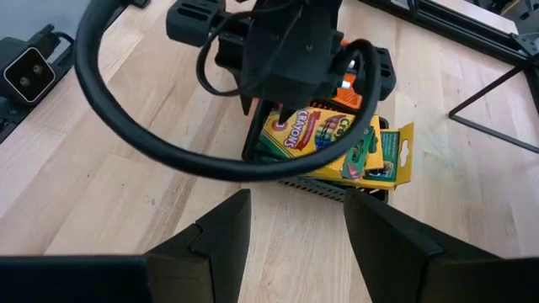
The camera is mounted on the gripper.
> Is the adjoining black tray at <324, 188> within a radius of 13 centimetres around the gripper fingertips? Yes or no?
no
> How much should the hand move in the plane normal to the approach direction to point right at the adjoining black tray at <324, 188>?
4.7 centimetres right, 8.4 centimetres down
